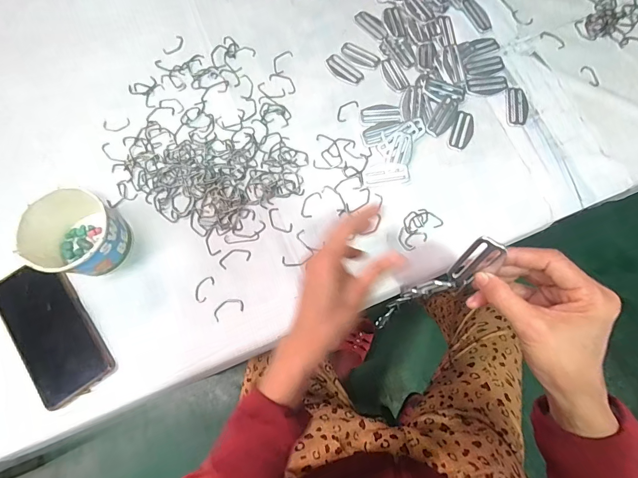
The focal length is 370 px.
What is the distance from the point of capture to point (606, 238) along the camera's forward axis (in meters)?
1.27

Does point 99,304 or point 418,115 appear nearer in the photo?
point 99,304

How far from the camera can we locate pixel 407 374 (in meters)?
1.15

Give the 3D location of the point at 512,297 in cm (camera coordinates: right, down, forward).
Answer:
(14.2, 4.3, 26.4)

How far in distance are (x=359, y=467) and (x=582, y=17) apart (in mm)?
704

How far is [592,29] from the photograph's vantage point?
0.54 metres

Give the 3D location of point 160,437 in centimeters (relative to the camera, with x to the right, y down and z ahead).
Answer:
(-48.8, 61.3, 114.1)

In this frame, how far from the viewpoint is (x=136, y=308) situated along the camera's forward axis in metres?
0.44

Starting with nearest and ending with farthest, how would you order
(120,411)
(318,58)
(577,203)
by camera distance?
1. (120,411)
2. (577,203)
3. (318,58)

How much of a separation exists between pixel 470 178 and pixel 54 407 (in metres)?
0.56

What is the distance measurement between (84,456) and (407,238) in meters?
1.25

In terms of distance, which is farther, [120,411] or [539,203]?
[539,203]

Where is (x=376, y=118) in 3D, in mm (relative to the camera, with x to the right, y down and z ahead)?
(80, -167, 502)

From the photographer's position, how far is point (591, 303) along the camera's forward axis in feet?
0.80

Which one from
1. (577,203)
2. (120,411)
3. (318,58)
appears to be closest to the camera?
(120,411)

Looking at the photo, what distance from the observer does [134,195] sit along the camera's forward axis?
0.48 meters

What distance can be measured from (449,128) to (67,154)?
1.698 feet

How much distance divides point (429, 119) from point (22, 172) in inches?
21.46

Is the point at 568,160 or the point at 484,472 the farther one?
the point at 568,160

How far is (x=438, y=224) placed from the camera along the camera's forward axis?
464mm

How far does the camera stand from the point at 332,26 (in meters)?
0.55

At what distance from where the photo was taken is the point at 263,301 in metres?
0.44

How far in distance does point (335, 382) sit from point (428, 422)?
149mm
